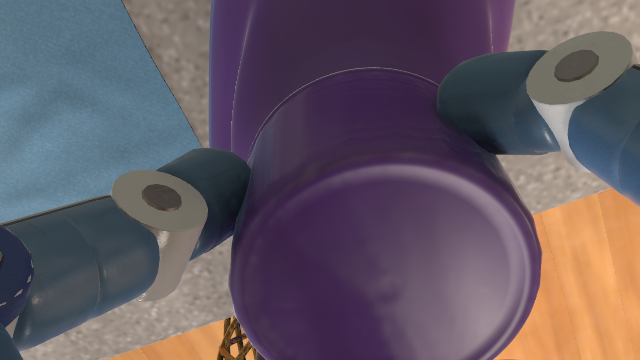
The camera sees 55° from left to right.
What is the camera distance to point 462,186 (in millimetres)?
100

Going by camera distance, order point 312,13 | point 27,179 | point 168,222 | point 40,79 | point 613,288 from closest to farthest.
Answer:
point 168,222
point 312,13
point 40,79
point 27,179
point 613,288

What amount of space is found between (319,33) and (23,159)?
0.33 metres

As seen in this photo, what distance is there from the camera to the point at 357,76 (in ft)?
0.42

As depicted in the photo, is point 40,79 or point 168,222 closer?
point 168,222

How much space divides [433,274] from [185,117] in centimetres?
31.4

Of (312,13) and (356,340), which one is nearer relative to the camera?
(356,340)

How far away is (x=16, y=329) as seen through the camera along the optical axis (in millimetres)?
78

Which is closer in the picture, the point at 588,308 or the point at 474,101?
the point at 474,101

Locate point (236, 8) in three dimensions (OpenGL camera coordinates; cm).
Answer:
(-2.2, 4.6, -16.3)

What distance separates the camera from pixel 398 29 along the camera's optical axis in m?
0.14

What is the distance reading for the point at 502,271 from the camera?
4.27 inches

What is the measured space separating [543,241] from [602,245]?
153mm

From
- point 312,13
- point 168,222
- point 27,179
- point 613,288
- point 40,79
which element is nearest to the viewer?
point 168,222

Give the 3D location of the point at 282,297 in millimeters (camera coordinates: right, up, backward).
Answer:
(-7, -21, -110)

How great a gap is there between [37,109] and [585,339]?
5.452 feet

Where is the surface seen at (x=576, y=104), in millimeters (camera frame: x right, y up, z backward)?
(38, 11, -90)

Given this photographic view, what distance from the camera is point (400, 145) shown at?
0.321ft

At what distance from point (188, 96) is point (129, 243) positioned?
0.31 m

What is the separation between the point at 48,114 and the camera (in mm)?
394

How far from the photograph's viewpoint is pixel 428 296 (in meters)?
0.11

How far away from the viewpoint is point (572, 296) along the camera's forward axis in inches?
63.89
